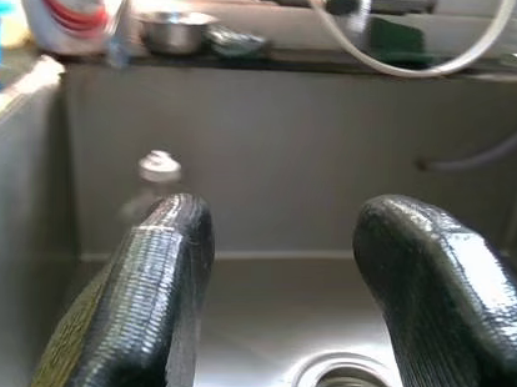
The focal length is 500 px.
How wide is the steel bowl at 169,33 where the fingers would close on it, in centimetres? 6.2cm
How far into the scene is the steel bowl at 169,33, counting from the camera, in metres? 0.477m
